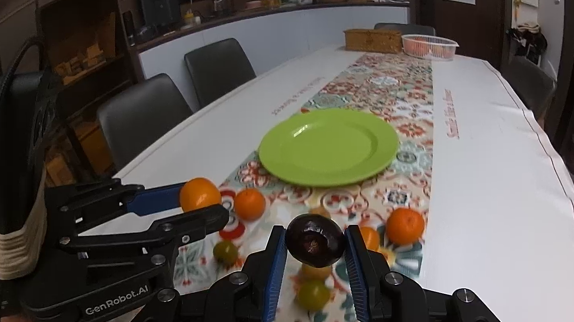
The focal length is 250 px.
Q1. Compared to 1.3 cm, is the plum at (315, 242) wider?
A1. yes

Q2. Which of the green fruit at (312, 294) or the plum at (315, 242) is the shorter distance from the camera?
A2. plum

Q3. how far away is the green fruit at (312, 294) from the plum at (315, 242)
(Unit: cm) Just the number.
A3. 10.7

